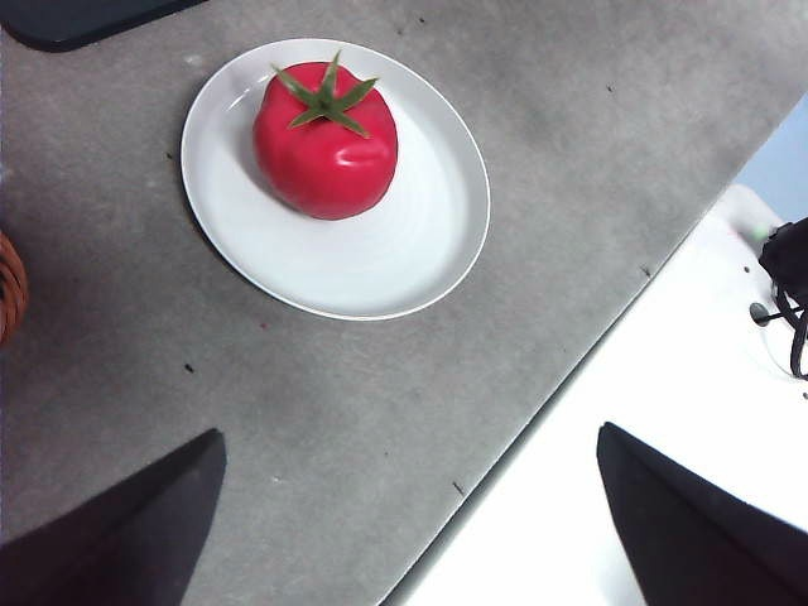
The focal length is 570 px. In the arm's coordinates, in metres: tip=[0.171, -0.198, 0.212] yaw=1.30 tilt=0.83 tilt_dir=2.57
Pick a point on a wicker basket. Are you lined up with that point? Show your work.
Wicker basket: pixel (13, 272)
Where the gripper would land if lowered straight down: (298, 514)
Gap right in the picture: about -0.126 m
Gap up in the picture: about 0.081 m
Picture right, in the arm's axes = (cos(yaw), sin(yaw)) = (cos(1.30), sin(1.30)) = (0.267, 0.964)
Picture up, in the arm's axes = (-sin(yaw), cos(yaw)) = (-0.964, 0.267)
Move = gap right * picture right + gap up * picture up = -0.126 * (0.267, 0.964) + 0.081 * (-0.964, 0.267) = (-0.112, -0.100) m
Target = tip + move = (0.171, -0.198) + (-0.112, -0.100) = (0.059, -0.298) m
Distance to move = sqrt((-0.112)^2 + (-0.100)^2) = 0.150 m
Lined up (within 0.02 m)? 0.150 >= 0.02, so no
